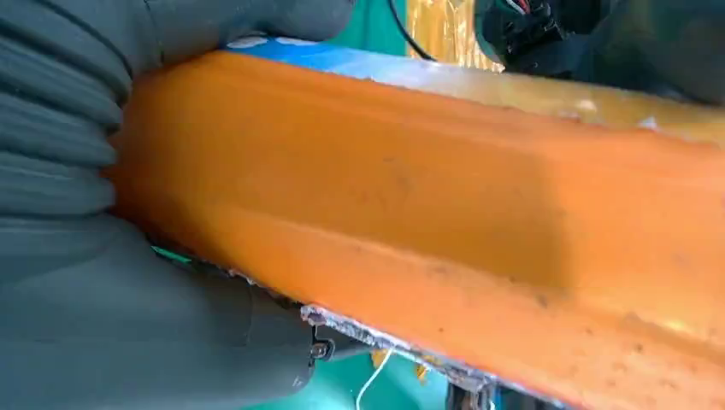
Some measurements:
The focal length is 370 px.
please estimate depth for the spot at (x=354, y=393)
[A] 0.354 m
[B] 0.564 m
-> B
